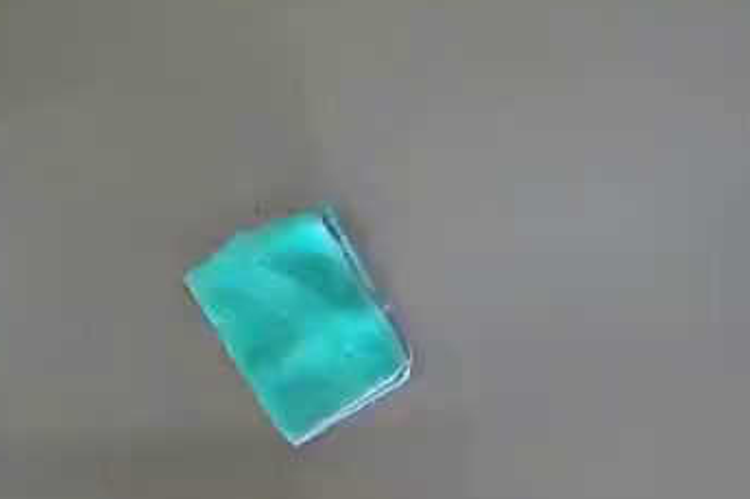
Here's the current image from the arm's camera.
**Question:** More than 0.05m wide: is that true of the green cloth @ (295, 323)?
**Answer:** yes

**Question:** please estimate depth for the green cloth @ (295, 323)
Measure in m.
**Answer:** Approximately 0.605m.

